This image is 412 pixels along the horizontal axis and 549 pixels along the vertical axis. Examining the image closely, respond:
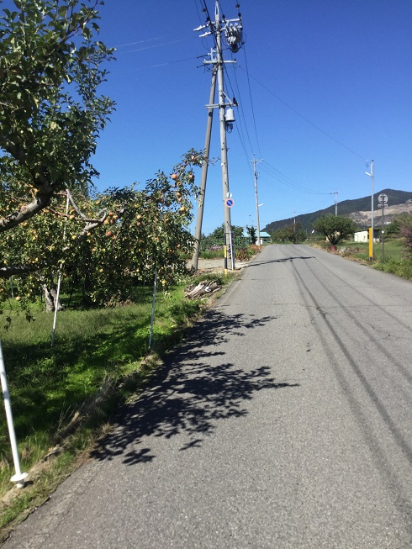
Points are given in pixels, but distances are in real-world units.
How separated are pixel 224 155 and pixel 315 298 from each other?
12.3m

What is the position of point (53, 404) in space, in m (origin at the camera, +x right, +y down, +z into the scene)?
(-1.84, 1.58, 4.82)

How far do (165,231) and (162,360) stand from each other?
210 cm

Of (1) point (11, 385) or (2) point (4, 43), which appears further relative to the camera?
(1) point (11, 385)

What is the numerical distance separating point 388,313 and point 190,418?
21.5 feet

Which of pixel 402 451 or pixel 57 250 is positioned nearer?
pixel 402 451

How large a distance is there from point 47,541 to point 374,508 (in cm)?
209

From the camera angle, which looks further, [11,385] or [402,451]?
[11,385]

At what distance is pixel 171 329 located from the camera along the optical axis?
854cm

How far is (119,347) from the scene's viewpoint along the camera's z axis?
7.14 meters

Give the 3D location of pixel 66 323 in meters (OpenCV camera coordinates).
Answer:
(-3.39, 1.19, 9.72)

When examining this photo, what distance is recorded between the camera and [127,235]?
6.53m

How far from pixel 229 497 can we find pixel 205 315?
24.6ft

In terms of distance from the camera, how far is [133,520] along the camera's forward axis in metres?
2.61

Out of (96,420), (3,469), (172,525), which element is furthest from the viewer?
(96,420)

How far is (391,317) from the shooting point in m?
8.60

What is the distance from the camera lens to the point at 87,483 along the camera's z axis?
311cm

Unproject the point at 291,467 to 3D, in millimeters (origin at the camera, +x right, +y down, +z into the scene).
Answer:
(671, 1513, 3137)

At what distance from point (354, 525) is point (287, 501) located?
0.44m

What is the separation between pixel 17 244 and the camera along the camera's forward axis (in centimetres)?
779

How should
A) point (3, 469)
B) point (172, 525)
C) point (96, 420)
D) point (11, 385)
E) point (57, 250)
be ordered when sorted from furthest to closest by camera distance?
point (57, 250) → point (11, 385) → point (96, 420) → point (3, 469) → point (172, 525)

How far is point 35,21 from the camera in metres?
3.37

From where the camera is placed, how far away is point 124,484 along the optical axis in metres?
3.03
